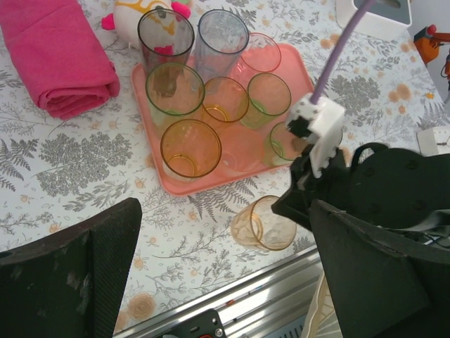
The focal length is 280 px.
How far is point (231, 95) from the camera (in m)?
0.49
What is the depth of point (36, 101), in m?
0.41
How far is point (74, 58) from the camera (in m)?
0.43
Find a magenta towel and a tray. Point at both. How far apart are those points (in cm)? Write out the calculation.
Magenta towel: at (65, 68), depth ~ 41.9 cm
Tray: at (291, 70), depth ~ 62.2 cm
Gap in the image plane ~ 40.4 cm
Depth gap = 62.2 - 41.9 = 20.3 cm
Straight-line distance = sqrt(gap in the image plane**2 + depth gap**2) = sqrt(40.4**2 + 20.3**2) = 45.2 cm
